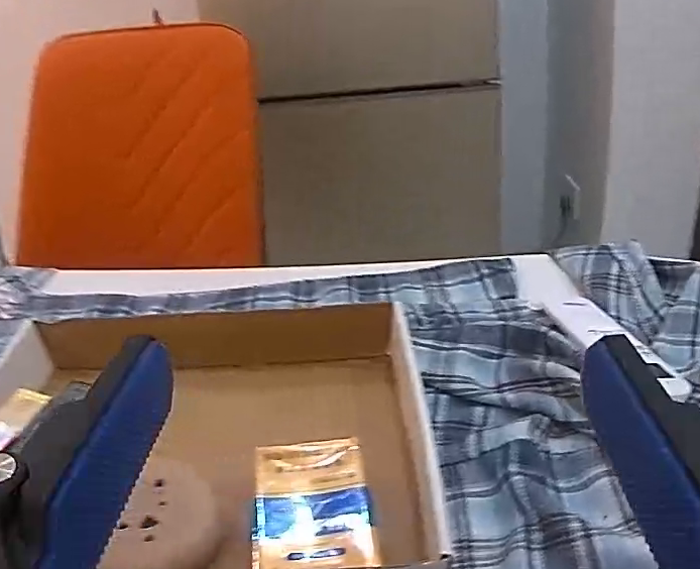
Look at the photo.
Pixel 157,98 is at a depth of 62.7 cm.
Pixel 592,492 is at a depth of 27.0 cm.
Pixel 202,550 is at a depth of 25.4 cm.
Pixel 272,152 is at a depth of 108.1 cm.
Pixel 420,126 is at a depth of 104.9 cm.
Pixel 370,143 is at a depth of 106.8 cm.
